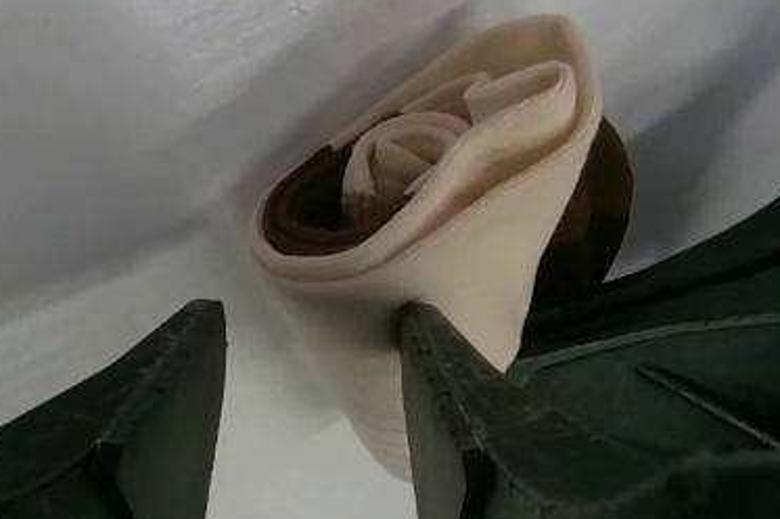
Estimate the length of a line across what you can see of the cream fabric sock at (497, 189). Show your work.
Physical span ~ 7.2 cm
Opposite edges: (321, 357), (599, 93)
Apparent span = sqrt((599 - 321)**2 + (357 - 93)**2) = 383 px
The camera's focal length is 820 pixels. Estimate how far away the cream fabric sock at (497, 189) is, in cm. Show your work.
Depth = focal length * physical span / apparent span = 820 * 7.2 / 383 = 15.4 cm
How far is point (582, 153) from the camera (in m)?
0.15
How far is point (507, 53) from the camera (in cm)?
16.2
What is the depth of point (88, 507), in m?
0.07
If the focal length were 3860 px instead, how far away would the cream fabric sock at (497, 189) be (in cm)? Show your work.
Depth = focal length * physical span / apparent span = 3860 * 7.2 / 383 = 72.6 cm
